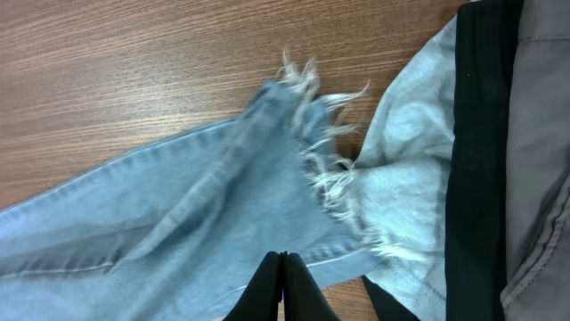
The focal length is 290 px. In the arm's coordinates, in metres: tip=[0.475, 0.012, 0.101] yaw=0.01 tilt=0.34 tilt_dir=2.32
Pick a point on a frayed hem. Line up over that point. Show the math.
Frayed hem: at (325, 169)
Going straight down, the gripper lands at: (319, 185)
Error right in the image ~ 0.004 m
Error up in the image ~ 0.011 m
Image right, in the arm's axes = (cos(yaw), sin(yaw)) = (cos(0.01), sin(0.01)) = (1.000, 0.010)
Image up, in the arm's axes = (-sin(yaw), cos(yaw)) = (-0.010, 1.000)
Move = error right * image right + error up * image up = 0.004 * (1.000, 0.010) + 0.011 * (-0.010, 1.000) = (0.004, 0.011) m
Goal = tip + move = (0.475, 0.012) + (0.004, 0.011) = (0.479, 0.023) m
Length of the move = sqrt(0.004**2 + 0.011**2) = 0.012 m
Already lined up (within 0.02 m)? 0.012 < 0.02, so yes
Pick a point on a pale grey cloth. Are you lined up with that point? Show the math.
Pale grey cloth: at (410, 134)
Going straight down, the gripper lands at: (319, 185)
Error right in the image ~ 0.053 m
Error up in the image ~ 0.036 m
Image right, in the arm's axes = (cos(yaw), sin(yaw)) = (cos(0.01), sin(0.01)) = (1.000, 0.010)
Image up, in the arm's axes = (-sin(yaw), cos(yaw)) = (-0.010, 1.000)
Move = error right * image right + error up * image up = 0.053 * (1.000, 0.010) + 0.036 * (-0.010, 1.000) = (0.053, 0.037) m
Goal = tip + move = (0.475, 0.012) + (0.053, 0.037) = (0.528, 0.049) m
Length of the move = sqrt(0.053**2 + 0.037**2) = 0.065 m
Lined up (within 0.02 m)? 0.065 >= 0.02, so no
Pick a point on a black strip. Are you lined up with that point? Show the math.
Black strip: at (477, 134)
Going straight down, the gripper lands at: (319, 185)
Error right in the image ~ 0.084 m
Error up in the image ~ 0.038 m
Image right, in the arm's axes = (cos(yaw), sin(yaw)) = (cos(0.01), sin(0.01)) = (1.000, 0.010)
Image up, in the arm's axes = (-sin(yaw), cos(yaw)) = (-0.010, 1.000)
Move = error right * image right + error up * image up = 0.084 * (1.000, 0.010) + 0.038 * (-0.010, 1.000) = (0.084, 0.039) m
Goal = tip + move = (0.475, 0.012) + (0.084, 0.039) = (0.559, 0.051) m
Length of the move = sqrt(0.084**2 + 0.039**2) = 0.093 m
Lined up (within 0.02 m)? 0.093 >= 0.02, so no
